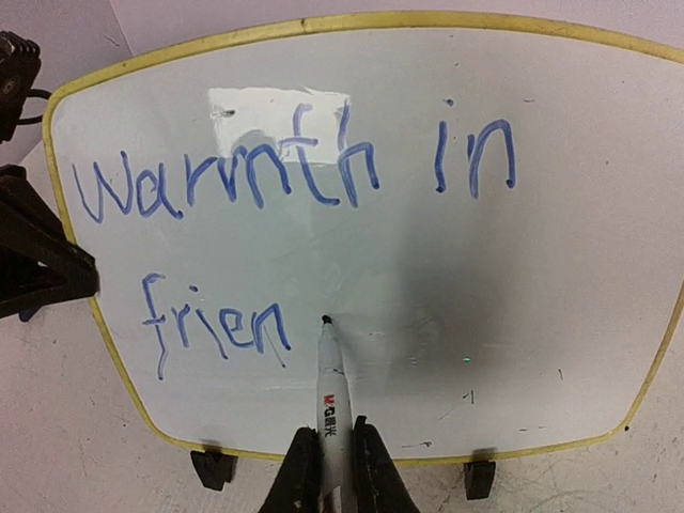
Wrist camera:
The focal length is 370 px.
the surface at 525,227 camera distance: 0.122 m
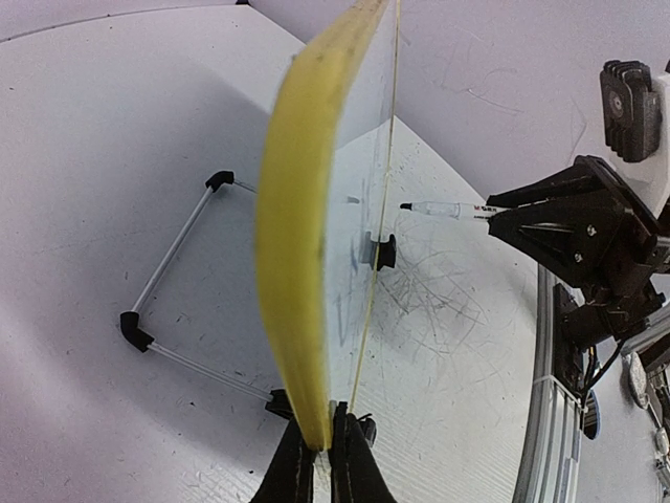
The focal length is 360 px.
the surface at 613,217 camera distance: 0.158 m
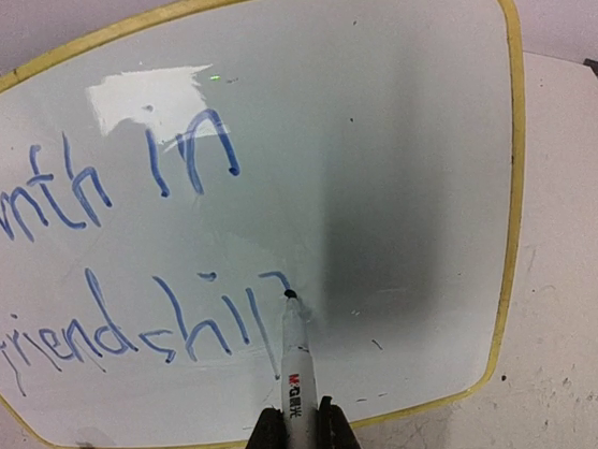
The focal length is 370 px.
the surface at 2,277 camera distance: 0.128 m
